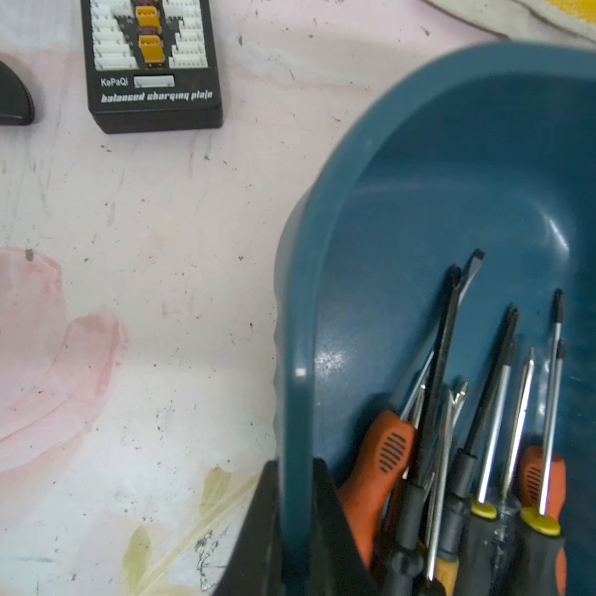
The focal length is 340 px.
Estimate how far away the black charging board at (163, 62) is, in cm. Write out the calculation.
Real span ≈ 6.9 cm
Endpoints: (85, 67), (216, 60)
Apparent span = √((216 − 85)² + (67 − 60)²) = 131 px
Distance = focal length × real span / apparent span = 340 × 6.9 / 131 = 17.9 cm
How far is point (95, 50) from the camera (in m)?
0.18
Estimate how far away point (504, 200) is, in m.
0.16
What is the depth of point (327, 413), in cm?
15.2
